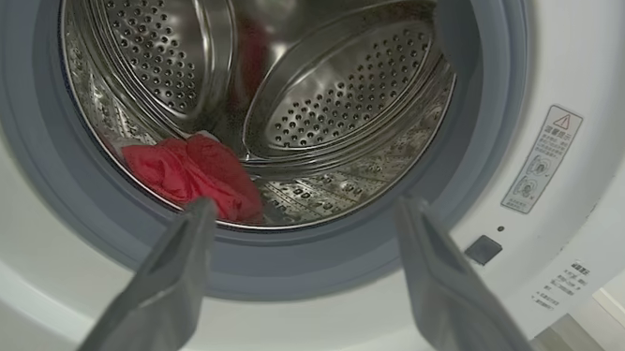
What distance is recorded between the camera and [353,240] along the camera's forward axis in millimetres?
397

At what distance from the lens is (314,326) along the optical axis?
41.2cm

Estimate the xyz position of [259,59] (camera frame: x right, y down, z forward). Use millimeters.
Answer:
(-81, -173, 693)

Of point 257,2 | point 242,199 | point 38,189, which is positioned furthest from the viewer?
point 257,2

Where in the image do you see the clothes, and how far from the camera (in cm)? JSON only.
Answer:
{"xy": [191, 171], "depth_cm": 47.7}

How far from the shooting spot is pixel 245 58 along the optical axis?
27.16 inches

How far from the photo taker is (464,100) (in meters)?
0.335

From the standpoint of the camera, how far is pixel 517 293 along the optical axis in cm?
37.1

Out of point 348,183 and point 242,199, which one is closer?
point 242,199

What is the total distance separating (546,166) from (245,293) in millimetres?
256

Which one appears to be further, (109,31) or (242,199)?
(109,31)

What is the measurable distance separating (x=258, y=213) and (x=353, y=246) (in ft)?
0.577

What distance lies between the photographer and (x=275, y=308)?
40.0cm

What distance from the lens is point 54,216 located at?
1.137 ft

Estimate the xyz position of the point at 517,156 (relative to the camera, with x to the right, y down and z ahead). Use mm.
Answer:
(146, -13, 330)

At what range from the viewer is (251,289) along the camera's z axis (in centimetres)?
38.5

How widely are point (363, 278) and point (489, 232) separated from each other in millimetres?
108

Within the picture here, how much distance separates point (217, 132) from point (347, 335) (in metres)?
0.435
